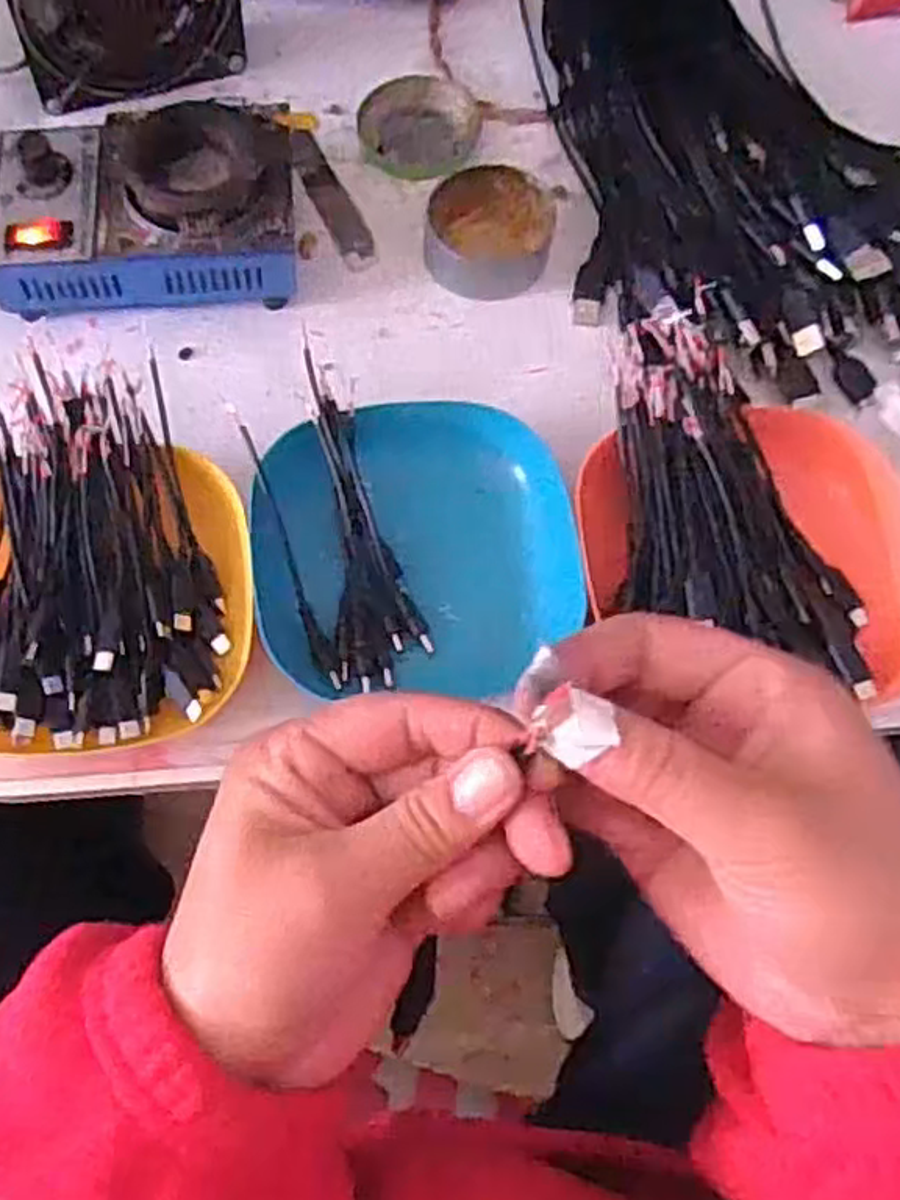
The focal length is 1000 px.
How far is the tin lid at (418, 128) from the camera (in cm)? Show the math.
Endpoints: (356, 126), (482, 126)
Actual span ≈ 7.0 cm
Span in pixels = 482 − 356 = 126 px
Distance from the camera = focal length × actual span / span in pixels = 1000 × 7.0 / 126 = 55.6 cm
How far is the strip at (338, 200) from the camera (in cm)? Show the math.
Endpoints: (293, 130), (367, 265)
Actual span ≈ 8.3 cm
Span in pixels = √((367 − 293)² + (265 − 130)²) = 154 px
Distance from the camera = focal length × actual span / span in pixels = 1000 × 8.3 / 154 = 53.9 cm
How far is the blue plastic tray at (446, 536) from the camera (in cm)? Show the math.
Endpoints: (250, 550), (580, 550)
Actual span ≈ 14.7 cm
Span in pixels = 580 − 250 = 330 px
Distance from the camera = focal length × actual span / span in pixels = 1000 × 14.7 / 330 = 44.5 cm
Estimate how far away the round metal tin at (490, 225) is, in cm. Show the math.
Endpoints: (490, 164), (490, 301)
Actual span ≈ 6.9 cm
Span in pixels = 301 − 164 = 137 px
Distance from the camera = focal length × actual span / span in pixels = 1000 × 6.9 / 137 = 50.4 cm
